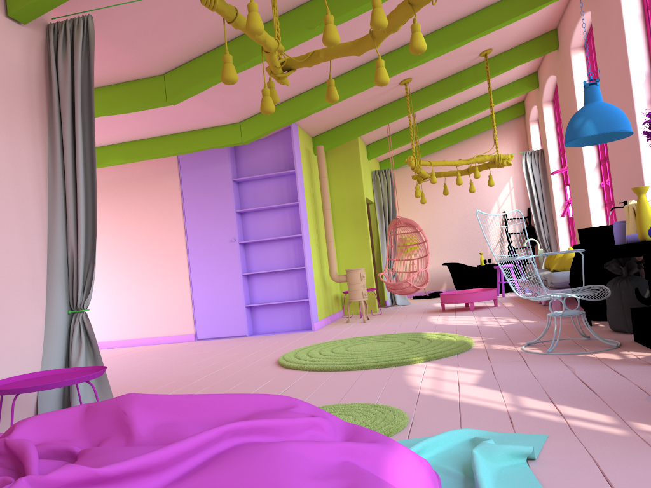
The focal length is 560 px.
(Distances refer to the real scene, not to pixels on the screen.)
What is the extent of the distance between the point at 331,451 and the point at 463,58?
25.5ft

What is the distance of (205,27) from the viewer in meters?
5.01

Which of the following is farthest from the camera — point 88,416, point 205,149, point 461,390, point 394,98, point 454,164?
point 394,98

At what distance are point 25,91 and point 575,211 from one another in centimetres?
772

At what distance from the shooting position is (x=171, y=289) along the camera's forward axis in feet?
28.1

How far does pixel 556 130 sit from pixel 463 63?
2.90m

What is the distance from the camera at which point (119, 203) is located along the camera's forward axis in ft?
28.8

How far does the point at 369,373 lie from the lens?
4440 millimetres

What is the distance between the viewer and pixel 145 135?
302 inches

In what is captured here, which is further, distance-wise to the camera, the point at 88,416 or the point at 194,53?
the point at 194,53

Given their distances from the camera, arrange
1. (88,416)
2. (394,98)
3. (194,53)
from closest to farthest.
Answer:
(88,416)
(194,53)
(394,98)

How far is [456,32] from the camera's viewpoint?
6899mm

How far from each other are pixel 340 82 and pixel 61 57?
4.02 metres

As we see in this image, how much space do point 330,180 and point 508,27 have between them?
396 centimetres

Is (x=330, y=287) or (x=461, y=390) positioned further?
(x=330, y=287)

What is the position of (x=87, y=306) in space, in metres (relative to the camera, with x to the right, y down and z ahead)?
(-1.59, 0.37, 3.76)

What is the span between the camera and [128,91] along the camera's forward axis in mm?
5615

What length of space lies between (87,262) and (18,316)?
1.95 ft

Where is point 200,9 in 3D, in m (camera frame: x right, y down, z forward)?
(-1.04, -2.02, 4.71)

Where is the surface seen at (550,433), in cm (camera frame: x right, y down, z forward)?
(103, 83, 257)

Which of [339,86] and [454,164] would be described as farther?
[454,164]

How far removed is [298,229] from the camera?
8383mm

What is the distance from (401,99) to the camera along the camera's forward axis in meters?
9.05
